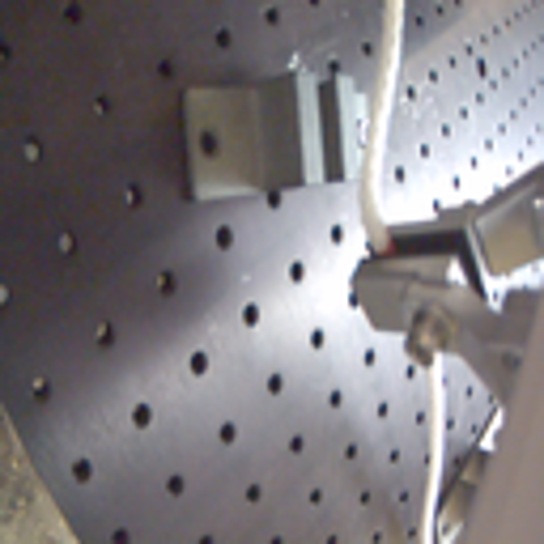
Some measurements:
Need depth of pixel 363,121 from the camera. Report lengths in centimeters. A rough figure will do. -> Estimated at 19 cm.
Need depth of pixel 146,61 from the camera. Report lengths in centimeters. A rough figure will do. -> Estimated at 14 cm.
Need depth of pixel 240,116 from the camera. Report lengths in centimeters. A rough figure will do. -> Estimated at 15 cm.
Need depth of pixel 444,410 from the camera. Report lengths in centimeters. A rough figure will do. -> Estimated at 25 cm.
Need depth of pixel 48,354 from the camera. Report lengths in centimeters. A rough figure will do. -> Estimated at 12 cm.
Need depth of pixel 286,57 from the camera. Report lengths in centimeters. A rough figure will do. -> Estimated at 17 cm.
